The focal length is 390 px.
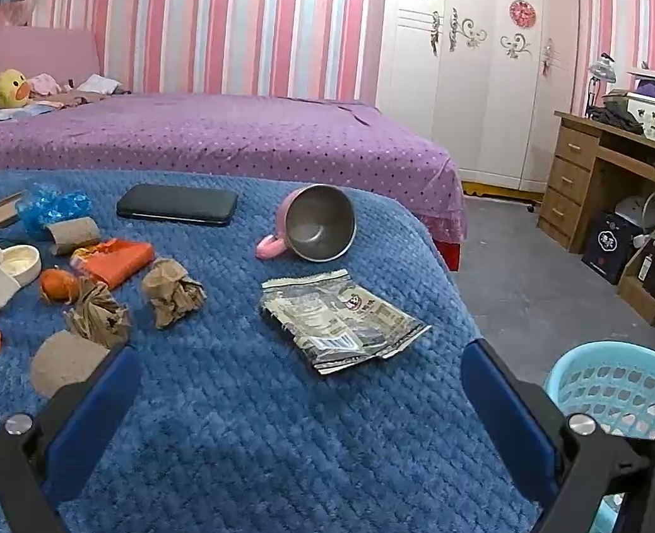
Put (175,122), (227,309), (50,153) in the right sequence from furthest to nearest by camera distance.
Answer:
(175,122)
(50,153)
(227,309)

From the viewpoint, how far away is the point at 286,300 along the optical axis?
1.036ft

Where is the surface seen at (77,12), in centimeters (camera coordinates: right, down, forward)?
(-198.3, -199.7, 213.2)

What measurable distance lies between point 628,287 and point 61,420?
80.08 inches

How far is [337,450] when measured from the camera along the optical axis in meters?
0.212

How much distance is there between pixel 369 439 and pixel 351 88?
9.917ft

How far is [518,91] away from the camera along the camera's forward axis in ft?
7.644

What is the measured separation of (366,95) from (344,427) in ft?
9.175

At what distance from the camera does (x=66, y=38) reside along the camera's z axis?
6.537 ft

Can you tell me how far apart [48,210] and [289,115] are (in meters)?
1.418

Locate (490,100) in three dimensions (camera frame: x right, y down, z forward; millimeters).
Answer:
(1155, -1114, 2356)

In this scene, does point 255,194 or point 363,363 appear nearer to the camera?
point 363,363

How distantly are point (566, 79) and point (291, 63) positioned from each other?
2.165 m

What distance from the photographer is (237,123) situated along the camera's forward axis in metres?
1.257

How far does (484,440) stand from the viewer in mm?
217

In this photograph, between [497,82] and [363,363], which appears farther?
[497,82]

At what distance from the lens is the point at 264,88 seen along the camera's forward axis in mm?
2785

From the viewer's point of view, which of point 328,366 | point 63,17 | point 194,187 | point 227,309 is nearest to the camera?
point 328,366

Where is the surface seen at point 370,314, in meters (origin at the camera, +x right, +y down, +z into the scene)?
(0.035, 0.039, 0.316)

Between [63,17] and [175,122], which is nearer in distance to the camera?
[175,122]

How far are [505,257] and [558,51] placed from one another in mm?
1809

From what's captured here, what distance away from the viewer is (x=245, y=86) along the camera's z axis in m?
2.762

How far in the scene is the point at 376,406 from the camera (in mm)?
242
